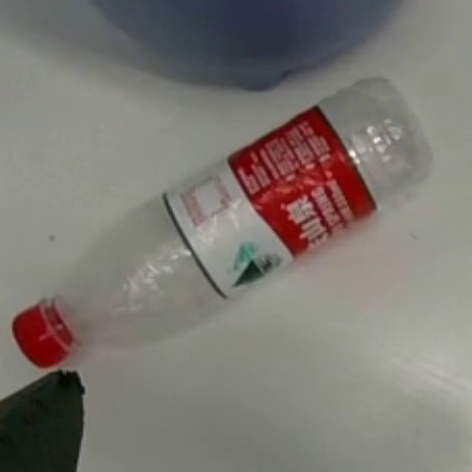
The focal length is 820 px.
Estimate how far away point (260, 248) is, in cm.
39.8
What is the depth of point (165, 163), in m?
0.46
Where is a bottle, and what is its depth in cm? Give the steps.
Pixel: (252, 211)
Opposite edges: (25, 352), (411, 114)
Apparent size = √((411 − 25)² + (352 − 114)²) = 453 px
Physical size ≈ 22.6 cm
Distance from the camera = focal length × physical size / apparent size = 820 × 22.6 / 453 = 40.9 cm
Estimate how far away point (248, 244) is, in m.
0.40
